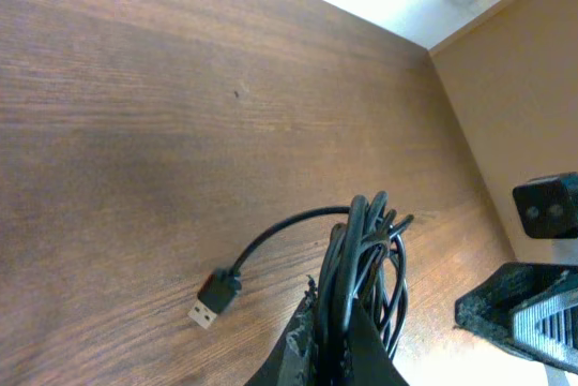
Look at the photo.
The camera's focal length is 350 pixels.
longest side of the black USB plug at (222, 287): 0.05 m
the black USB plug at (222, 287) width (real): 0.03 m
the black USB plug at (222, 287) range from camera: 0.28 m
